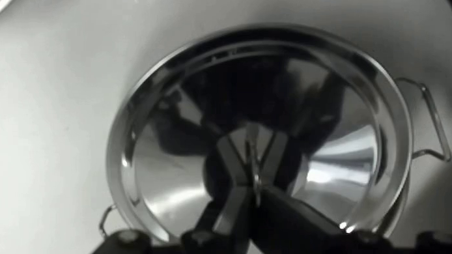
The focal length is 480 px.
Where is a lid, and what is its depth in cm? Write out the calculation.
Location: (269, 93)
Edge pixels: (109, 138), (410, 123)
Size in the image = √((410 - 109)² + (138 - 123)²) = 301 px
Physical size ≈ 11.4 cm
Distance = focal length × physical size / size in the image = 480 × 11.4 / 301 = 18.2 cm
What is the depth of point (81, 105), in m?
0.205
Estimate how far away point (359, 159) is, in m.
0.184
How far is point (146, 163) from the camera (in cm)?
19.5
